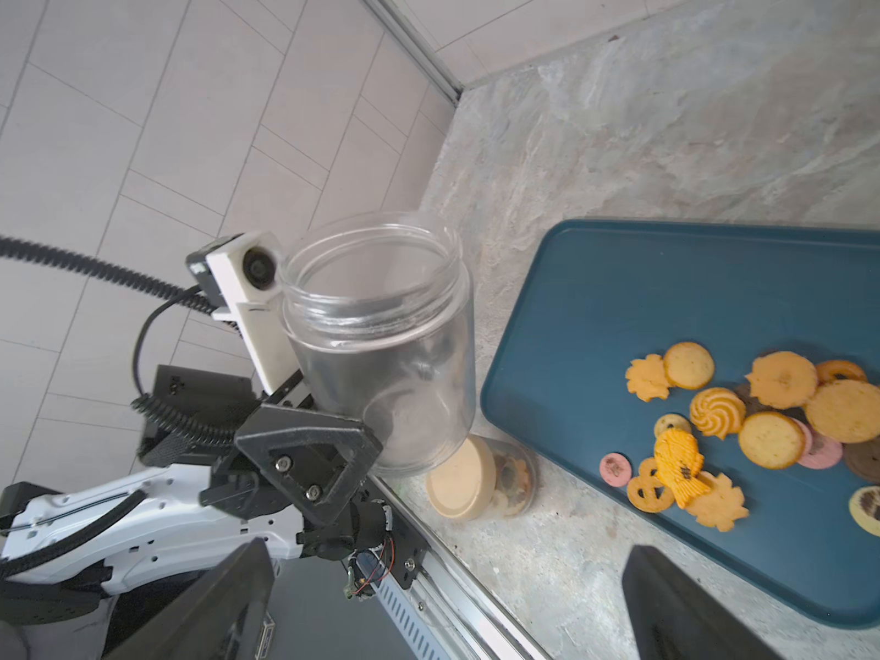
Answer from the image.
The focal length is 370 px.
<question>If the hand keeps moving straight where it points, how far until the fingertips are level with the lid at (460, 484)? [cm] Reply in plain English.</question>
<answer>The approach-axis offset between the TCP and the lid at (460, 484) is 22.1 cm.</answer>
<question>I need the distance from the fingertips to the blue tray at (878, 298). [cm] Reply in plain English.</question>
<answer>Measured from the fingertips, the blue tray is 39.2 cm away.</answer>
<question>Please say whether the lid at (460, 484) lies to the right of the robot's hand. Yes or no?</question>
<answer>Yes</answer>
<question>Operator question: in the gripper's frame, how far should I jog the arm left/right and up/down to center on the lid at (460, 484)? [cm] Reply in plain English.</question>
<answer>The in-plane displacement from the gripper axis to the lid at (460, 484) amounts to 1.3 cm right and 19.8 cm down.</answer>
